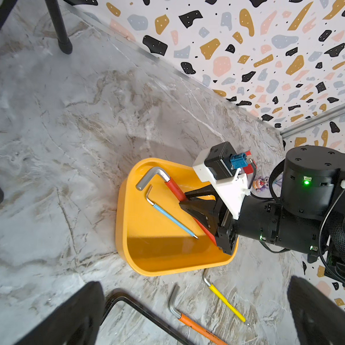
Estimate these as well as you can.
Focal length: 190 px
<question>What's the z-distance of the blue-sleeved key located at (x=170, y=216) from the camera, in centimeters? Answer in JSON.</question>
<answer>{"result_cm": 36.7}</answer>
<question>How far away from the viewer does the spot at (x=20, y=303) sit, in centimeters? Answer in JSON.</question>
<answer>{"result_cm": 24.0}</answer>
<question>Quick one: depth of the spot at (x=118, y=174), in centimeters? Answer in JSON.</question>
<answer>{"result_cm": 34.0}</answer>
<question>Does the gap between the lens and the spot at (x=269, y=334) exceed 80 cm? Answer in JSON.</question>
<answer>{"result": false}</answer>
